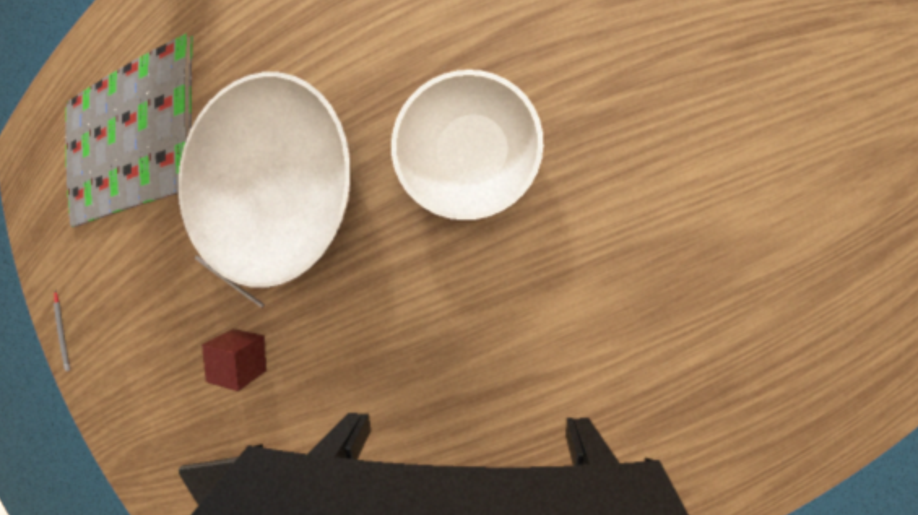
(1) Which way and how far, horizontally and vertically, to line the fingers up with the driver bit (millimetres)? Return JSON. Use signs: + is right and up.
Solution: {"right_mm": -203, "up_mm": 8}
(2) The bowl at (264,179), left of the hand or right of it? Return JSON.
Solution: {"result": "left"}
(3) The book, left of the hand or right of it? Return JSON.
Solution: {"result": "left"}
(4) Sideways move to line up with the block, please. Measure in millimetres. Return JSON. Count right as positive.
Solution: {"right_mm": -180}
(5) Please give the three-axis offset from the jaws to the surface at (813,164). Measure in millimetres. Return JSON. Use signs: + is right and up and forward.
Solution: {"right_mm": 252, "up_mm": 104, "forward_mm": 154}
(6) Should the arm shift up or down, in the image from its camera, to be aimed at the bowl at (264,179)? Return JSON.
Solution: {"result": "up"}
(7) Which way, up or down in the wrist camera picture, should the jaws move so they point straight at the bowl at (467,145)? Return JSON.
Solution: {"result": "up"}
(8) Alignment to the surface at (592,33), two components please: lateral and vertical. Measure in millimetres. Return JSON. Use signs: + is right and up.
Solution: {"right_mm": 75, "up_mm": 185}
